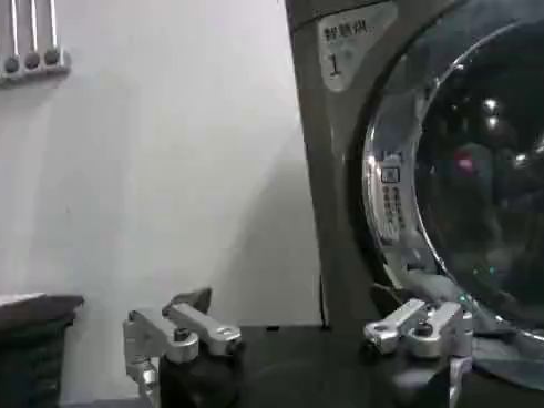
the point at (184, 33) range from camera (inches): 55.9
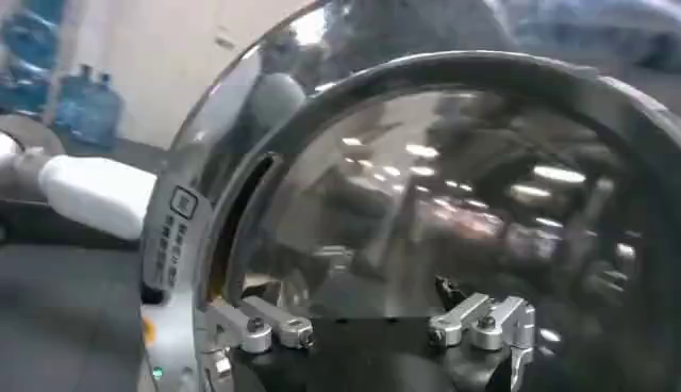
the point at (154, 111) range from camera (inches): 114.8
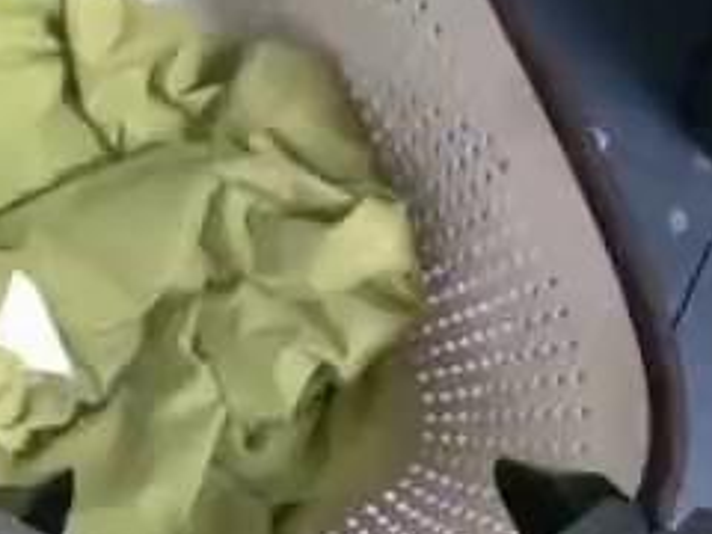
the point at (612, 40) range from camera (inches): 25.1
